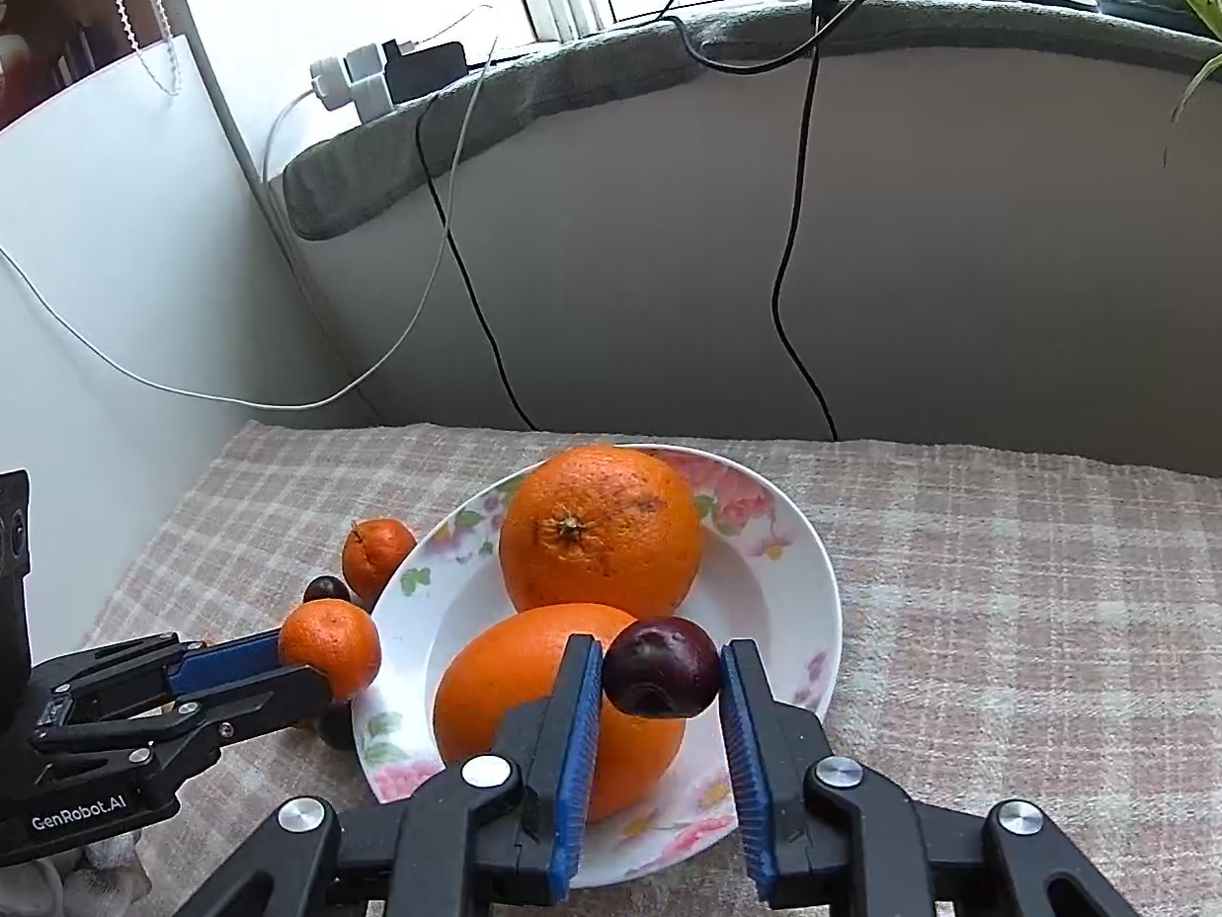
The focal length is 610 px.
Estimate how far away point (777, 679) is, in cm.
18.2
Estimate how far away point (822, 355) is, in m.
0.385
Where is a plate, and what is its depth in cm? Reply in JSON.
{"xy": [797, 559], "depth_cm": 20.3}
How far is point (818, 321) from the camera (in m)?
0.368
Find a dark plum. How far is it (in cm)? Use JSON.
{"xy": [661, 666], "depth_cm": 11.1}
